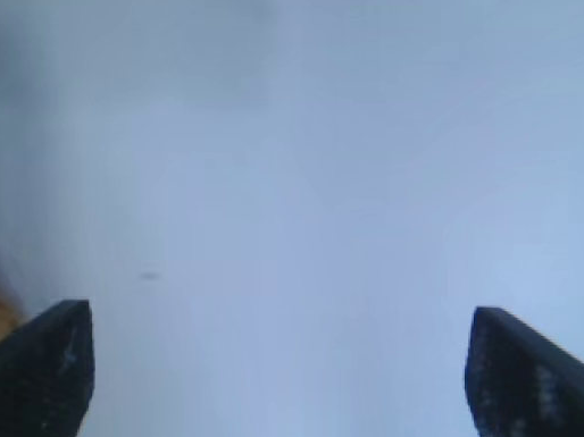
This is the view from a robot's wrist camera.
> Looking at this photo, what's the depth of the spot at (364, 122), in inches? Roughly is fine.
10 in
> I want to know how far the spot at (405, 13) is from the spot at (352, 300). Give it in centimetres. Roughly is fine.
13 cm
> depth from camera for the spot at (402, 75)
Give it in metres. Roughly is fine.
0.25 m
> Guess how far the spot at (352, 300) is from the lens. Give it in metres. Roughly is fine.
0.27 m
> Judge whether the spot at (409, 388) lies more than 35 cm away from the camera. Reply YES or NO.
NO
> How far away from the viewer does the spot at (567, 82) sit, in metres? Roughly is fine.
0.25 m
